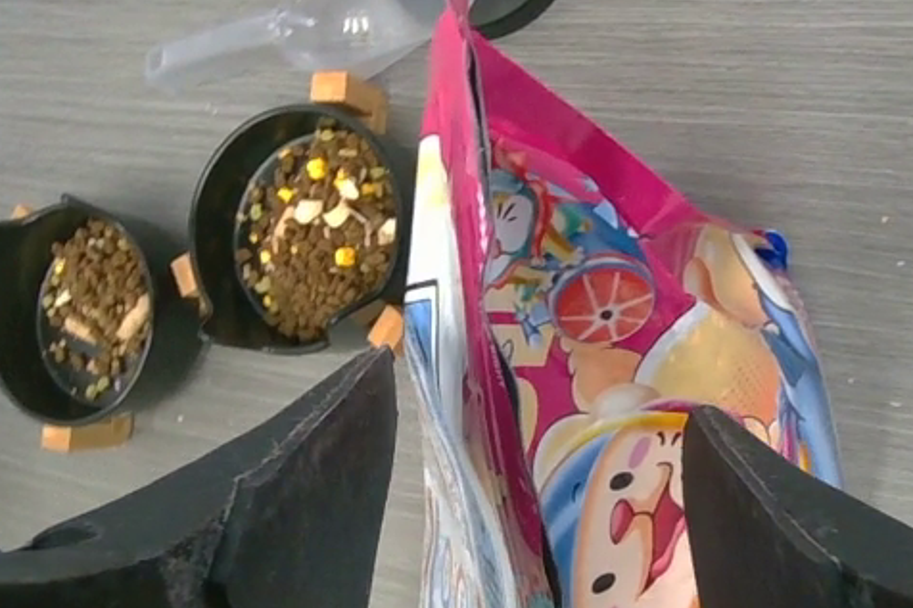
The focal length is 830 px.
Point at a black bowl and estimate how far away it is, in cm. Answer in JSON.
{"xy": [16, 240], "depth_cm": 47.9}
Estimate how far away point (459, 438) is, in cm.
14.6
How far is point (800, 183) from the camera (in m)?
0.393
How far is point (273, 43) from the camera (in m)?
0.478
